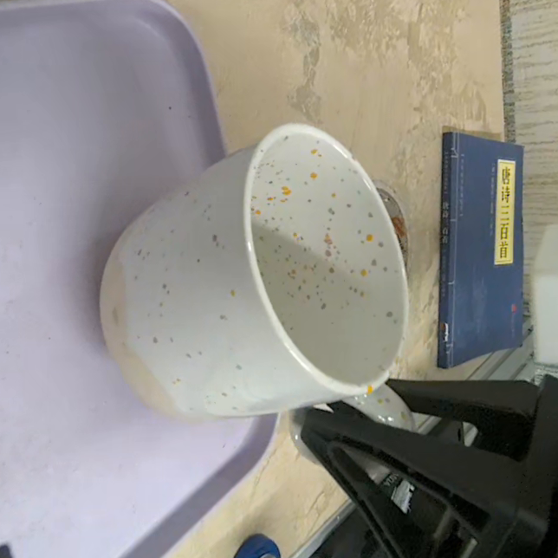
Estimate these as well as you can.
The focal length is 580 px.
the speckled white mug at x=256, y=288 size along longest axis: 116 mm
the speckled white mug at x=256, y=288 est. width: 81 mm
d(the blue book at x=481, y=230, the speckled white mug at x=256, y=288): 389 mm
